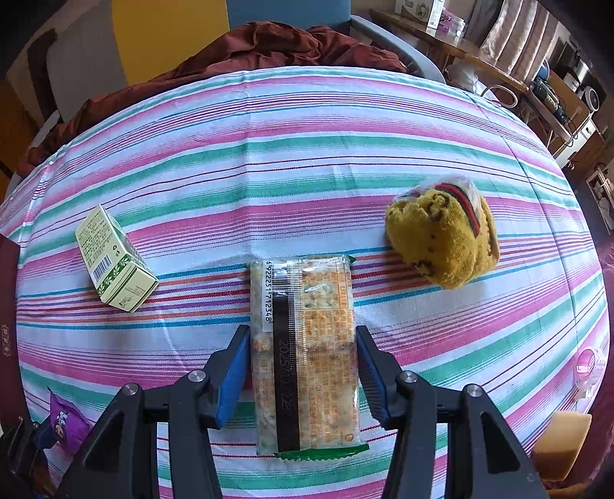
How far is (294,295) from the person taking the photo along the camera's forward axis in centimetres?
11.5

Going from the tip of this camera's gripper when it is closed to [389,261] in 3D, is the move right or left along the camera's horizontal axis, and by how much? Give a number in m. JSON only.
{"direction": "right", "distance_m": 0.056}

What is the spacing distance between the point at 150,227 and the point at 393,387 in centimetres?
18.7

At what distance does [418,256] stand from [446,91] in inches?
13.64

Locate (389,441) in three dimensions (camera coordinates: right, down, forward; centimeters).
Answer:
(5.4, 10.8, 11.0)

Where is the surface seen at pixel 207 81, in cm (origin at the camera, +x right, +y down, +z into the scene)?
(-13.1, -25.8, 23.2)

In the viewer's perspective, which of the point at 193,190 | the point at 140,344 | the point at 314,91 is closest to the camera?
the point at 140,344

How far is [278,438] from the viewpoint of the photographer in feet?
0.28

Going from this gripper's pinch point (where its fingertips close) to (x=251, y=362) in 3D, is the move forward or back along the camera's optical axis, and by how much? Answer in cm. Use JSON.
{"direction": "back", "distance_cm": 2.7}

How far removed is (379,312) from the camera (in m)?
0.14

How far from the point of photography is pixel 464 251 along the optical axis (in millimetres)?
104

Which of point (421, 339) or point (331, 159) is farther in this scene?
point (331, 159)

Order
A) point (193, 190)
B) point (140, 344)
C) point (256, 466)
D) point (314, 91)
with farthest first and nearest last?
point (314, 91) → point (193, 190) → point (140, 344) → point (256, 466)

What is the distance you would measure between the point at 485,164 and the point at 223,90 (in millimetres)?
325

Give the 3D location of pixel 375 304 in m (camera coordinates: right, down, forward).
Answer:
(0.045, 0.022, 0.138)

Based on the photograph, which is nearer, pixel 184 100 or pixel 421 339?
pixel 421 339

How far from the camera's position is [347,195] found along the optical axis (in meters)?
0.16

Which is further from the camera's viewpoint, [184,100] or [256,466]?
[184,100]

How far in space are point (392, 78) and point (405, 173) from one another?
0.687 feet

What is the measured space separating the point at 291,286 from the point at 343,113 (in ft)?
0.63

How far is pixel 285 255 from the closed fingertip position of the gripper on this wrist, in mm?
49

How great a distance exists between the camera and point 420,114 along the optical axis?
20.8 centimetres

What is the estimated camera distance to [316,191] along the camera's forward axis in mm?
164

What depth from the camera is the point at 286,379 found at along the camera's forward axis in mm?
100

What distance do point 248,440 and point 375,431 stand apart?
77 millimetres

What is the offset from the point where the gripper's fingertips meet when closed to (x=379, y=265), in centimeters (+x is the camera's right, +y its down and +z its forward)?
(4.9, -3.8, 1.7)

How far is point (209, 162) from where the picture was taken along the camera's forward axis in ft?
0.57
